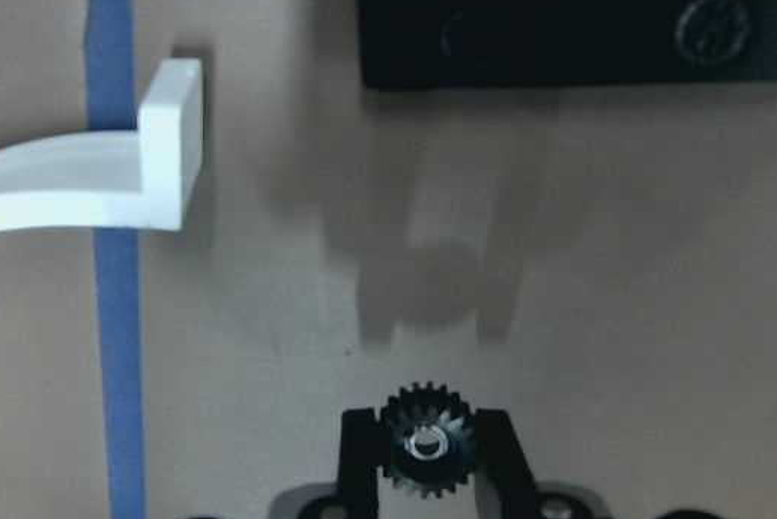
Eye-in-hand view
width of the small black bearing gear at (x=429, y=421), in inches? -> Around 0.7 in, I'd say.
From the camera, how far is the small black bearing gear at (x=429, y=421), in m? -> The depth is 0.144 m.
